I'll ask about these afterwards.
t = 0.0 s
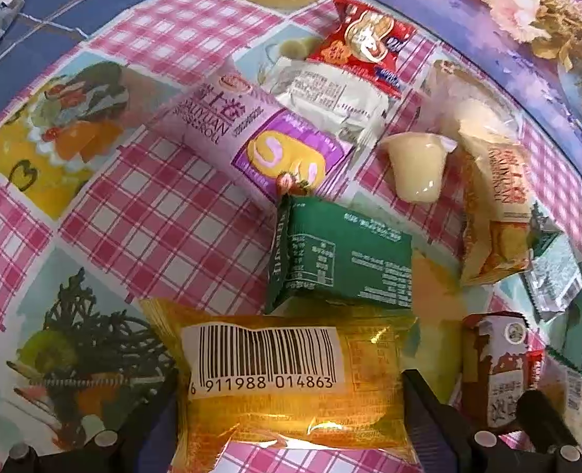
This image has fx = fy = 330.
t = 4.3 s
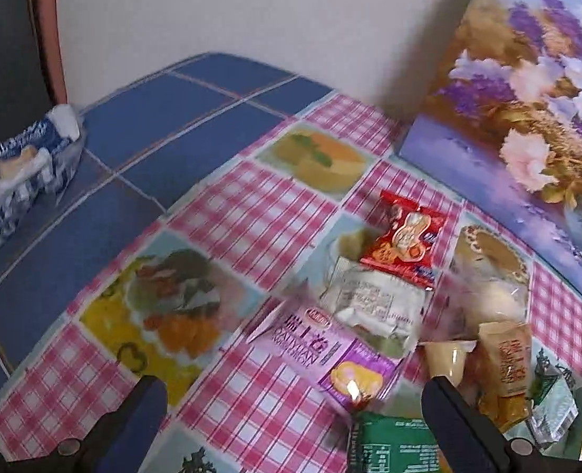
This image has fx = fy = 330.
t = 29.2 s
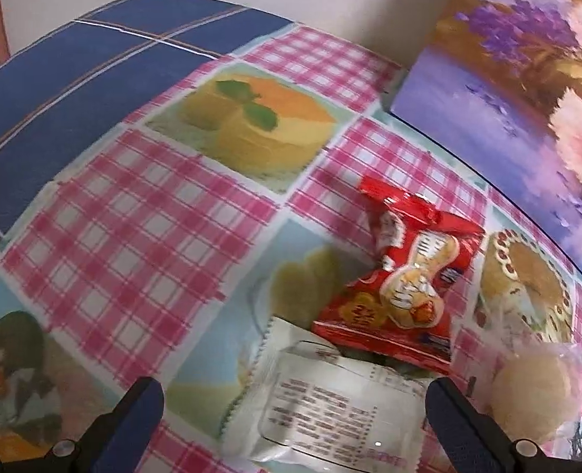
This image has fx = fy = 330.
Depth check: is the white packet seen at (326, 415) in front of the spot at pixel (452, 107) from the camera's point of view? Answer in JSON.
{"value": true}
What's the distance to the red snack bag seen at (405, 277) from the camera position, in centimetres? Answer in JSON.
{"value_cm": 12.7}
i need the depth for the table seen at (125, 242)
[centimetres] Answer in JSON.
{"value_cm": 15.5}
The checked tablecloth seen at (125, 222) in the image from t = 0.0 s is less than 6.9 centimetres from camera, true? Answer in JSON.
{"value": false}
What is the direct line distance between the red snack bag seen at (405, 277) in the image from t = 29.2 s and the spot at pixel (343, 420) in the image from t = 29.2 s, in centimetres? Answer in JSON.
{"value_cm": 6.4}
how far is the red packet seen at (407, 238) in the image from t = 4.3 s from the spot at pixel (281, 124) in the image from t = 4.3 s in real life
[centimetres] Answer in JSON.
{"value_cm": 24.7}
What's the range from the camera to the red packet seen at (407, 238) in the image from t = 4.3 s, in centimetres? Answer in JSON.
{"value_cm": 27.3}
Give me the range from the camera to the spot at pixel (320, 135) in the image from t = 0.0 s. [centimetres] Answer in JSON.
{"value_cm": 15.7}
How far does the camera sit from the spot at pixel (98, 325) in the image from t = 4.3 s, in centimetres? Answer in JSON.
{"value_cm": 22.4}
